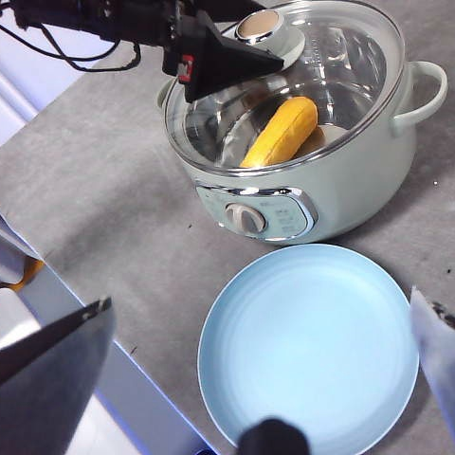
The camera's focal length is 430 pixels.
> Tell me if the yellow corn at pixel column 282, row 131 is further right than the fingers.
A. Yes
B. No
A. Yes
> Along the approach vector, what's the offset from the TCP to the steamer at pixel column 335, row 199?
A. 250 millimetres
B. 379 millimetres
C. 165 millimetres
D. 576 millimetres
A. 250 millimetres
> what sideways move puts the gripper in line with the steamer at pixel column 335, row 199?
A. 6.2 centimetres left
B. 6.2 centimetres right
B. 6.2 centimetres right
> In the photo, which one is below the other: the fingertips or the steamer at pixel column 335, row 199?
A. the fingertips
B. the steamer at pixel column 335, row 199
A. the fingertips
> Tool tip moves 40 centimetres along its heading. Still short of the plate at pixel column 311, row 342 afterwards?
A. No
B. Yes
A. No
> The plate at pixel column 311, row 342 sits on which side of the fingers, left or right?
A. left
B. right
B. right
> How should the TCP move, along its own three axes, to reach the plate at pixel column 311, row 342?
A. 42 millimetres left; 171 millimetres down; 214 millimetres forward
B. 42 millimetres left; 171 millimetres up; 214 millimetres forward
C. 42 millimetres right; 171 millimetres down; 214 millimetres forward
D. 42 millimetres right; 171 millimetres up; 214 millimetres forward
C. 42 millimetres right; 171 millimetres down; 214 millimetres forward
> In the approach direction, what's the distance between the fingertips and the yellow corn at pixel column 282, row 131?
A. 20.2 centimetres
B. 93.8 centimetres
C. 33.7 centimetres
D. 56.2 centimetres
C. 33.7 centimetres
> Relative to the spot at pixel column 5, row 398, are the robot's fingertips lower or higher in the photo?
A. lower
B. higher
B. higher
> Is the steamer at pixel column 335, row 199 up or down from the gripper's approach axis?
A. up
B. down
B. down
